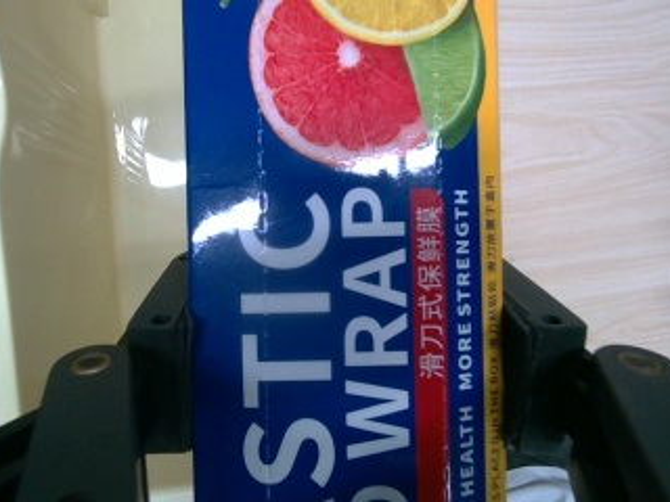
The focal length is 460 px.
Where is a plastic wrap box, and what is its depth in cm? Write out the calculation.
Position in the image: (338, 260)
Edges: (189, 253), (499, 247)
Span in pixels = √((499 − 189)² + (253 − 247)²) = 310 px
True span ≈ 5.4 cm
Distance = focal length × true span / span in pixels = 460 × 5.4 / 310 = 8.0 cm
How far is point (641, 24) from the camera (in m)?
0.383
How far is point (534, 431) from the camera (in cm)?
7.6
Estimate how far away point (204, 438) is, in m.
0.078
